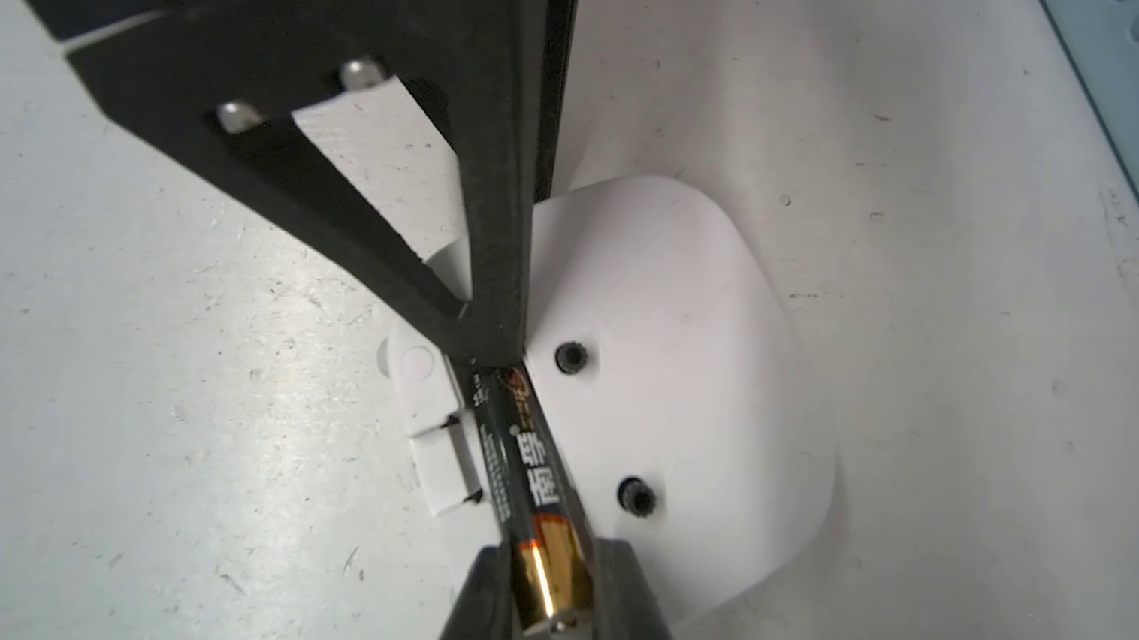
Q: open gripper how much for the battery?
A: 0.6 inches
Q: Looking at this photo, what's the depth of the battery?
(A) 8.7 inches
(B) 4.1 inches
(C) 18.7 inches
A: (B) 4.1 inches
